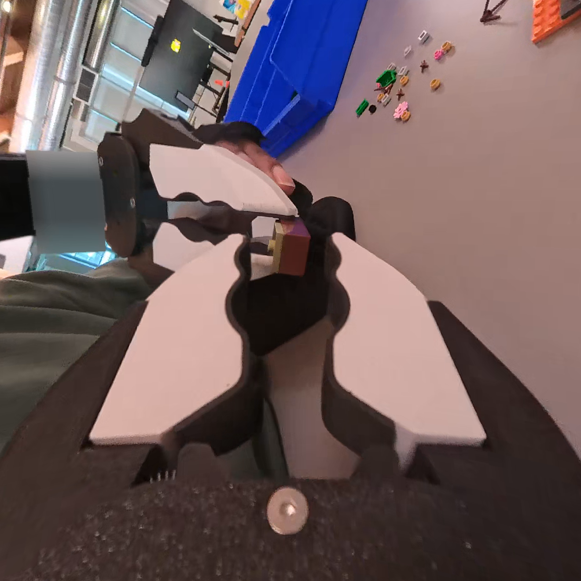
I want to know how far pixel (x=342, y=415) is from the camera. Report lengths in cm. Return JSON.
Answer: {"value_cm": 7.4}
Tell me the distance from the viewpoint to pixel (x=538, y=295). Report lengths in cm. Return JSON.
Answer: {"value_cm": 15.6}
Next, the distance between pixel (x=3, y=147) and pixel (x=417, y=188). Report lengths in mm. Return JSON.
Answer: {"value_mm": 6306}
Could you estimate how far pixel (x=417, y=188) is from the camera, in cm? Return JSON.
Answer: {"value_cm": 24.8}
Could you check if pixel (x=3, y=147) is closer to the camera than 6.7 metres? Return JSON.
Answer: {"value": true}
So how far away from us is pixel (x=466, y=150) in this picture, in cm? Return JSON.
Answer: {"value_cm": 22.0}
